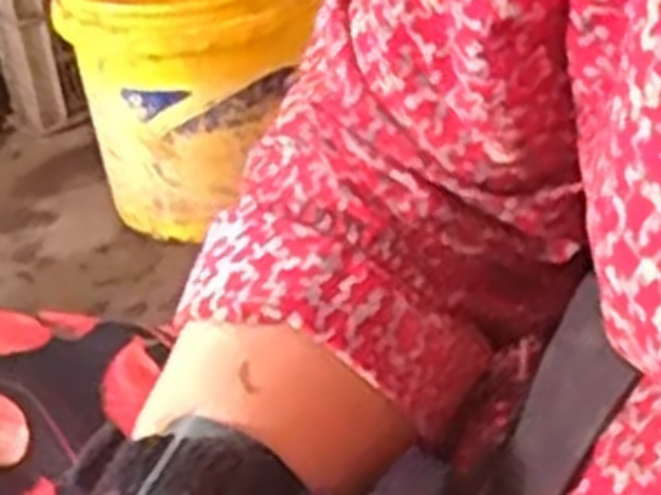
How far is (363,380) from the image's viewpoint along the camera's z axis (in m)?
0.346

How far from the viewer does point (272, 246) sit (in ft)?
1.181

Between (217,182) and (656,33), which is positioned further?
(217,182)

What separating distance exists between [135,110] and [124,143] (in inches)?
1.76

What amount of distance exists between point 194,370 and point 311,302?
0.037 m

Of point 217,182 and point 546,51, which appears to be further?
point 217,182

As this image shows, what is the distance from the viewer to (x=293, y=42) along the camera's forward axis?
125.6cm

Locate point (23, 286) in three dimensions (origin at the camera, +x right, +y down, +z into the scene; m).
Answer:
(-0.367, 0.047, 1.552)

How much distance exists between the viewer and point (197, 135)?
1.289m

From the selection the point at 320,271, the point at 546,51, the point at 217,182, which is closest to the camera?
the point at 546,51

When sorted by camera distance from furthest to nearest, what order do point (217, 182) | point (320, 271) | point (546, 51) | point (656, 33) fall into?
point (217, 182) → point (320, 271) → point (546, 51) → point (656, 33)

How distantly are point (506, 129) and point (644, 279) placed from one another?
3.20 inches

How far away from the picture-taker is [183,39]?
3.995 ft

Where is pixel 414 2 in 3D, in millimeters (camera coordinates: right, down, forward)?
(21, -61, 327)

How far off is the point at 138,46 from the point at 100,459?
935 mm

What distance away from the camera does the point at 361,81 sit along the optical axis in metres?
0.360

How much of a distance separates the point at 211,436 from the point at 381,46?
0.365ft

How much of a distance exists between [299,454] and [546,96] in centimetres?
11.0

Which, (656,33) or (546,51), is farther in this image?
(546,51)

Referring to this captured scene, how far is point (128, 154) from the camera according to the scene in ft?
4.369

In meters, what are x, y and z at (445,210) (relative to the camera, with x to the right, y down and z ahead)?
(0.032, -0.010, 0.361)

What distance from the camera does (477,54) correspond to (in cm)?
30.3

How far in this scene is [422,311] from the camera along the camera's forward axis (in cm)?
35.7
